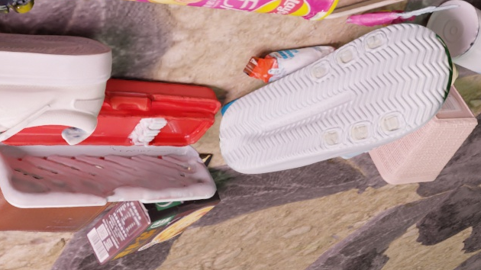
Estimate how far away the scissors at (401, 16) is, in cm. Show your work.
Edge pixels: (347, 18), (454, 7)
Physical span across the view: about 10.1 cm
Span in pixels = sqrt((454 - 347)^2 + (18 - 7)^2) = 108 px
Focal length: about 700 px
Depth = focal length * physical span / span in pixels = 700 * 10.1 / 108 = 65.5 cm
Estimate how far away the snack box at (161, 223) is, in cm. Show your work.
Edge pixels: (88, 241), (219, 197)
Physical span across the view: about 15.5 cm
Span in pixels = sqrt((219 - 88)^2 + (241 - 197)^2) = 138 px
Depth = focal length * physical span / span in pixels = 700 * 15.5 / 138 = 78.6 cm
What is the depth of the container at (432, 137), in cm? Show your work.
Edge pixels: (383, 179), (471, 111)
Physical span across the view: about 13.8 cm
Span in pixels = sqrt((471 - 383)^2 + (179 - 111)^2) = 111 px
Depth = focal length * physical span / span in pixels = 700 * 13.8 / 111 = 87.0 cm
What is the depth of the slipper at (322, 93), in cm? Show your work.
Edge pixels: (225, 162), (448, 52)
Physical span across the view: about 24.1 cm
Span in pixels = sqrt((448 - 225)^2 + (162 - 52)^2) = 249 px
Depth = focal length * physical span / span in pixels = 700 * 24.1 / 249 = 67.8 cm
